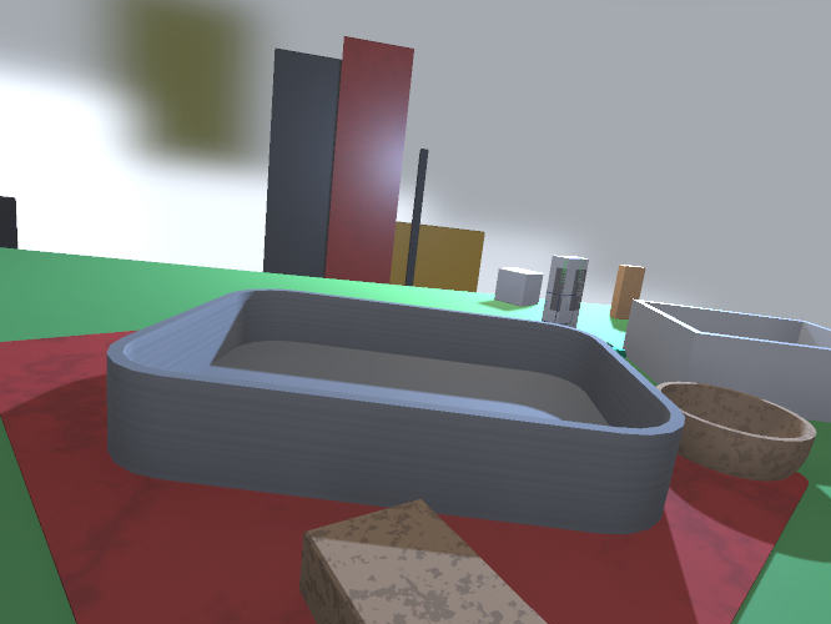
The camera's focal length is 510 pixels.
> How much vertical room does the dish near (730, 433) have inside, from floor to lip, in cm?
approx. 2 centimeters
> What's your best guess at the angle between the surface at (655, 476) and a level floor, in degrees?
approx. 89°
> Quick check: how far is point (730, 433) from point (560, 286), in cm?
approx. 26 centimeters
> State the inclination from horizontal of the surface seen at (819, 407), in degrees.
approx. 90°
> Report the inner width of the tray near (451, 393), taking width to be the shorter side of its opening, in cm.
approx. 16 centimeters
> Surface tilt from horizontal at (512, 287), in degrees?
approx. 90°
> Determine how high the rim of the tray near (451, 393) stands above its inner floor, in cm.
approx. 3 centimeters
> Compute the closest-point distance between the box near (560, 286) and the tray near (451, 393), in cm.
approx. 15 centimeters
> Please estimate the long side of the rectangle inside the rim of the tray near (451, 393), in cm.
approx. 22 centimeters
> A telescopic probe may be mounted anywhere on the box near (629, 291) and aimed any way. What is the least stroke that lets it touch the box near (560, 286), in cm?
approx. 12 centimeters
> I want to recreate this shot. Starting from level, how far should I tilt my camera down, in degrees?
approx. 13°
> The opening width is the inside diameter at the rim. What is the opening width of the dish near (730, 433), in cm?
approx. 7 centimeters
